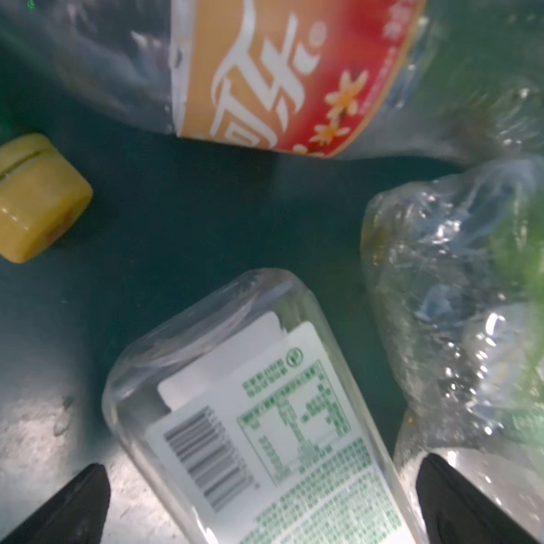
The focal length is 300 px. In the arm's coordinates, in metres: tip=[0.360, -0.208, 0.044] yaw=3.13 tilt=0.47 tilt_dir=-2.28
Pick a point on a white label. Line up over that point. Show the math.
White label: pixel (253, 401)
Where the gripper would land: (256, 462)
Gap right in the image ~ -0.004 m
Gap up in the image ~ 0.023 m
Image right, in the arm's axes = (cos(yaw), sin(yaw)) = (cos(3.13), sin(3.13)) = (-1.000, 0.012)
Image up, in the arm's axes = (-sin(yaw), cos(yaw)) = (-0.012, -1.000)
Move = gap right * image right + gap up * image up = -0.004 * (-1.000, 0.012) + 0.023 * (-0.012, -1.000) = (0.004, -0.023) m
Target = tip + move = (0.360, -0.208) + (0.004, -0.023) = (0.364, -0.231) m
Distance to move = sqrt(0.004**2 + (-0.023)**2) = 0.023 m
Already lined up (within 0.02 m)? 0.023 >= 0.02, so no
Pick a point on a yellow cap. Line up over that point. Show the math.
Yellow cap: pixel (17, 197)
Where the gripper would land: (256, 462)
Gap right in the image ~ -0.059 m
Gap up in the image ~ 0.073 m
Image right, in the arm's axes = (cos(yaw), sin(yaw)) = (cos(3.13), sin(3.13)) = (-1.000, 0.012)
Image up, in the arm's axes = (-sin(yaw), cos(yaw)) = (-0.012, -1.000)
Move = gap right * image right + gap up * image up = -0.059 * (-1.000, 0.012) + 0.073 * (-0.012, -1.000) = (0.058, -0.074) m
Target = tip + move = (0.360, -0.208) + (0.058, -0.074) = (0.418, -0.282) m
Distance to move = sqrt(0.058**2 + (-0.074)**2) = 0.094 m
Already lined up (within 0.02 m)? 0.094 >= 0.02, so no
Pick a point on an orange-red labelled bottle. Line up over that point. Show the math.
Orange-red labelled bottle: pixel (277, 70)
Where the gripper would land: (256, 462)
Gap right in the image ~ -0.004 m
Gap up in the image ~ 0.093 m
Image right, in the arm's axes = (cos(yaw), sin(yaw)) = (cos(3.13), sin(3.13)) = (-1.000, 0.012)
Image up, in the arm's axes = (-sin(yaw), cos(yaw)) = (-0.012, -1.000)
Move = gap right * image right + gap up * image up = -0.004 * (-1.000, 0.012) + 0.093 * (-0.012, -1.000) = (0.003, -0.093) m
Target = tip + move = (0.360, -0.208) + (0.003, -0.093) = (0.363, -0.301) m
Distance to move = sqrt(0.003**2 + (-0.093)**2) = 0.093 m
Already lined up (within 0.02 m)? 0.093 >= 0.02, so no
